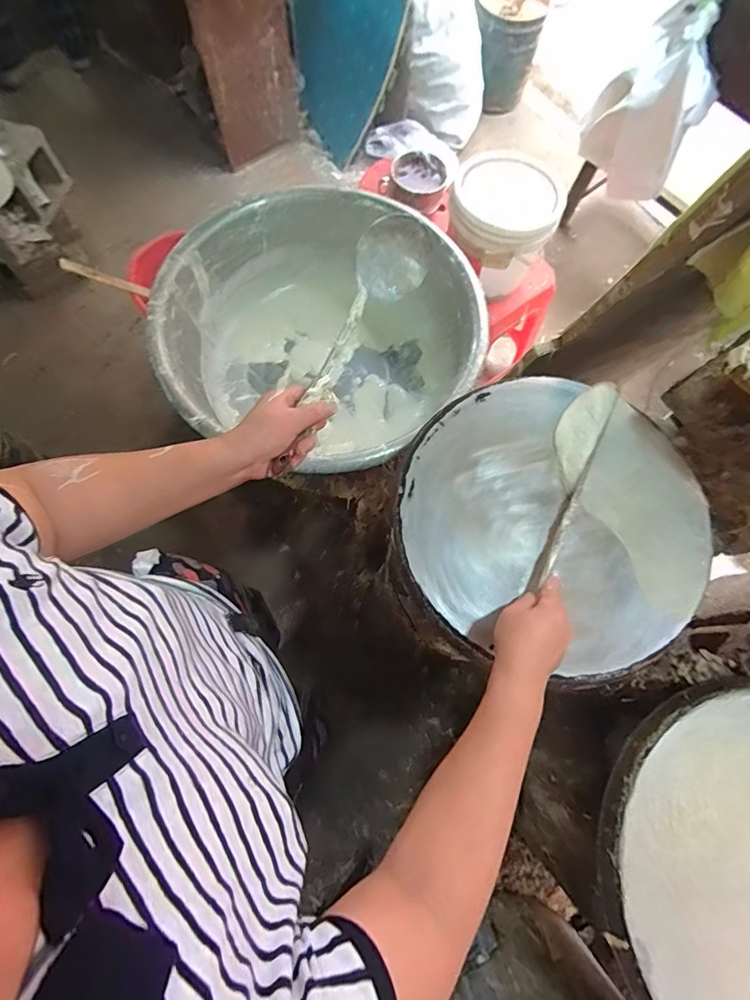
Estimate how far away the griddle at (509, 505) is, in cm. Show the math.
Endpoints: (394, 531), (712, 531)
Physical size ≈ 39.2 cm
Size in the image = 712 − 394 = 318 px
Focal length ≈ 460 px
Distance = focal length × physical size ÷ size in the image = 460 × 39.2 ÷ 318 = 56.7 cm
